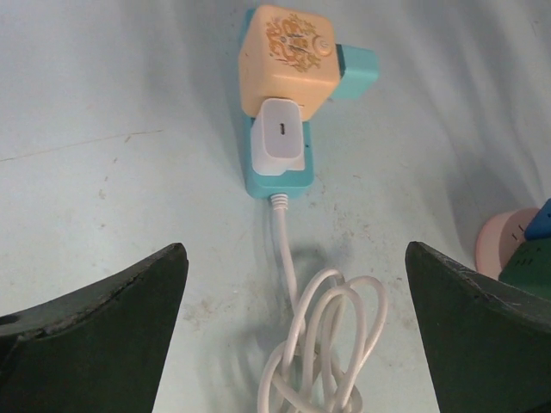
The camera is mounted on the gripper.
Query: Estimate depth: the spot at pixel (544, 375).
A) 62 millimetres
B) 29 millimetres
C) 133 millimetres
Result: A
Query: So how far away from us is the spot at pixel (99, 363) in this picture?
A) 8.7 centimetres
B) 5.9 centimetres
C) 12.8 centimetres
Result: A
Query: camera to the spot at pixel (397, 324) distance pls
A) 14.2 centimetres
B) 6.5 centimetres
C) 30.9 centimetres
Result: C
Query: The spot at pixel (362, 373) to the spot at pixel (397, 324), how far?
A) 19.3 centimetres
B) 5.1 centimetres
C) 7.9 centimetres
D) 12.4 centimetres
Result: B
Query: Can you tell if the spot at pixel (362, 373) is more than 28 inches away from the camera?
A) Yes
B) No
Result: B
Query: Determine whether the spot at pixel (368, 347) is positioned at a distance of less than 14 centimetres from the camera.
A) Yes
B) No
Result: B
